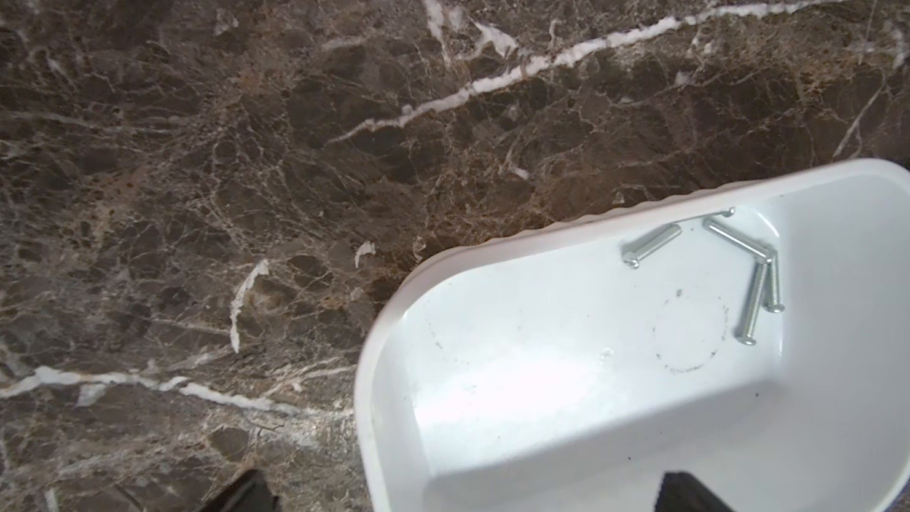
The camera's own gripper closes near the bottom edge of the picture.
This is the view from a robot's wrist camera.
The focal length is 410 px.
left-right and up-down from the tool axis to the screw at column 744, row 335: right: 15.8 cm, down: 5.5 cm
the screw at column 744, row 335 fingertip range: 21.2 cm
